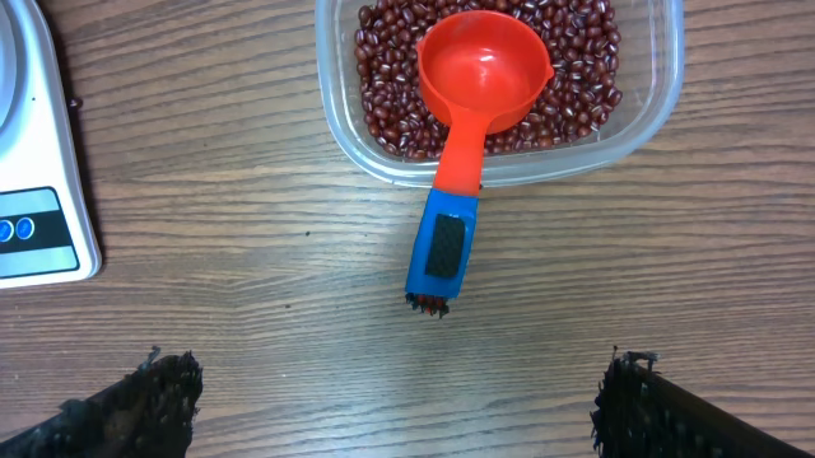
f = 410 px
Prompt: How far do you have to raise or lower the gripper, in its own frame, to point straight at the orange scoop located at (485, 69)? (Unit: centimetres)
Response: Up by 5.6 centimetres.

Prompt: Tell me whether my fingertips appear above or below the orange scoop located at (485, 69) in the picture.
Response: Below.

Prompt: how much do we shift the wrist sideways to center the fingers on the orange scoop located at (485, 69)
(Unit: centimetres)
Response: Right by 4.3 centimetres.

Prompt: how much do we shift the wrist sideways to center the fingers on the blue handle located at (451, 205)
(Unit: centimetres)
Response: Right by 2.0 centimetres.

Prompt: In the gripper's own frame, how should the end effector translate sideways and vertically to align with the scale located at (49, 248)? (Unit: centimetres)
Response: Left by 23.0 centimetres and down by 5.1 centimetres.

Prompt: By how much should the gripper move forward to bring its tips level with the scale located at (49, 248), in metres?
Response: Approx. 0.160 metres.

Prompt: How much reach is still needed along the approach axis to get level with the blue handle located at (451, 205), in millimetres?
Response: Approx. 93 millimetres.

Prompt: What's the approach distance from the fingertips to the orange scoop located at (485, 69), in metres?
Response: Approx. 0.169 metres.

